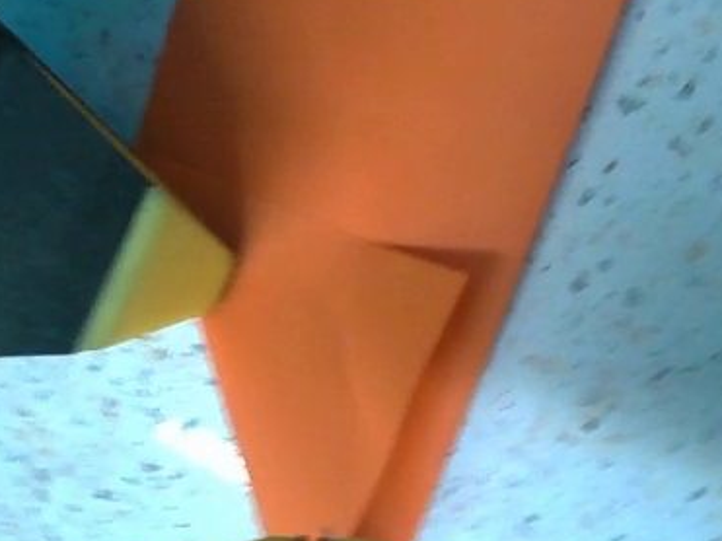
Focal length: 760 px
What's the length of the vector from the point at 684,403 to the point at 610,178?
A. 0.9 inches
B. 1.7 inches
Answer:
B
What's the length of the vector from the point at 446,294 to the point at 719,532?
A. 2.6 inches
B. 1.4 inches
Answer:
A
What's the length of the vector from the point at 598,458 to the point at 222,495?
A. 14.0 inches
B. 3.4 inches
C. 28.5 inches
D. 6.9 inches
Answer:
B
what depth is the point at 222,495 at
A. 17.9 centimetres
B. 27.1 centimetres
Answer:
A
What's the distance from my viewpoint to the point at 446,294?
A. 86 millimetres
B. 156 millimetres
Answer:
B
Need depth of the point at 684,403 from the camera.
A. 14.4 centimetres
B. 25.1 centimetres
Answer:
A
